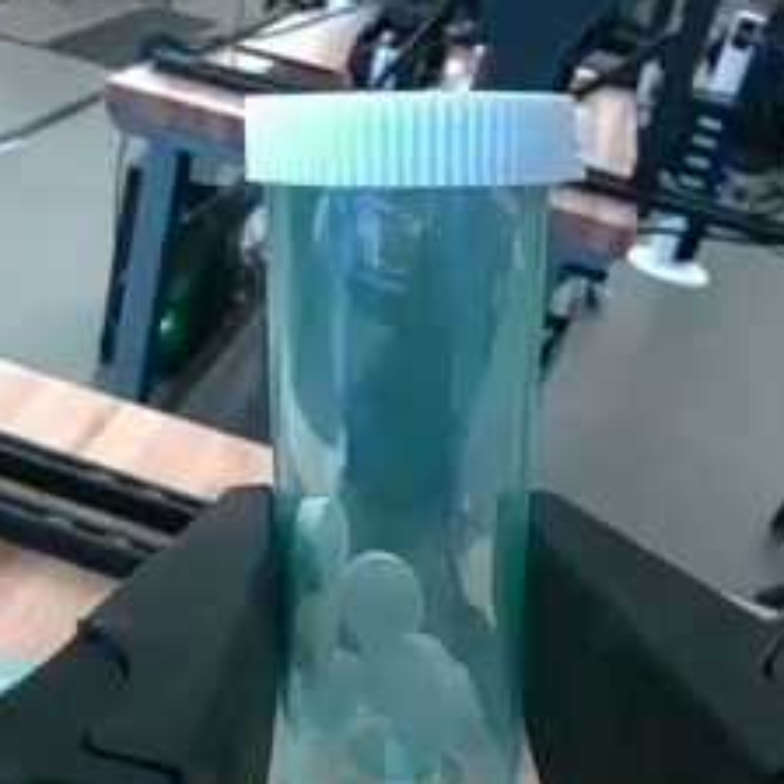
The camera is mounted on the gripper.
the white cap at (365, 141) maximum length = 1.1 inches.
